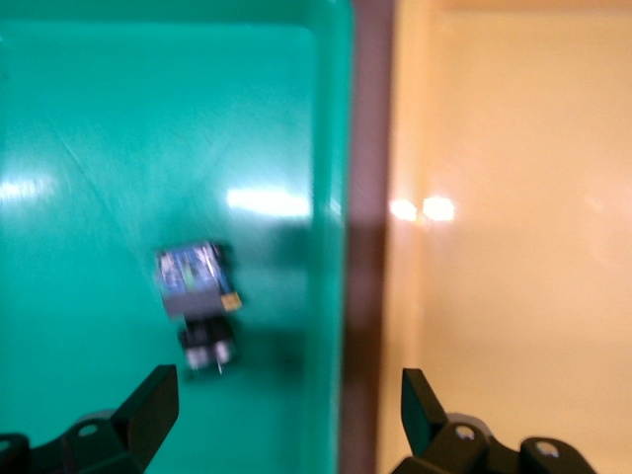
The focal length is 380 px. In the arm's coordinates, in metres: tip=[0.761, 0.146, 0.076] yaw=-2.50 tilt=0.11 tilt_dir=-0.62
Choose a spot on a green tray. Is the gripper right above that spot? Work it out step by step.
Green tray: pixel (163, 123)
Going straight down, the gripper lands at: (304, 332)
Offset right in the image ≈ -0.088 m
Offset up in the image ≈ 0.133 m
Image right, in the arm's axes = (cos(yaw), sin(yaw)) = (cos(-2.50), sin(-2.50)) = (-0.801, -0.598)
Image up, in the arm's axes = (-sin(yaw), cos(yaw)) = (0.598, -0.801)
Move = offset right · image right + offset up · image up = -0.088 · (-0.801, -0.598) + 0.133 · (0.598, -0.801) = (0.150, -0.054) m
Target = tip + move = (0.761, 0.146) + (0.150, -0.054) = (0.911, 0.092) m
Distance to move = √(0.150² + (-0.054)²) = 0.159 m
Lined up (within 0.02 m)? 0.159 ≥ 0.02, so no
